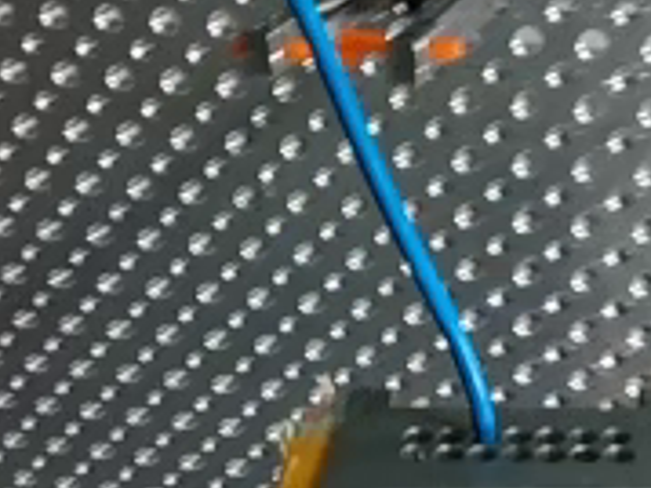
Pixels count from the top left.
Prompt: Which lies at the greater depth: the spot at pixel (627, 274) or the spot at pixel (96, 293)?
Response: The spot at pixel (96, 293) sits farther back.

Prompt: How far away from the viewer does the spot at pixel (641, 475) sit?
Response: Its depth is about 4.3 inches.

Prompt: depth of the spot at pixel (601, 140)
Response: Maybe 13.3 inches.

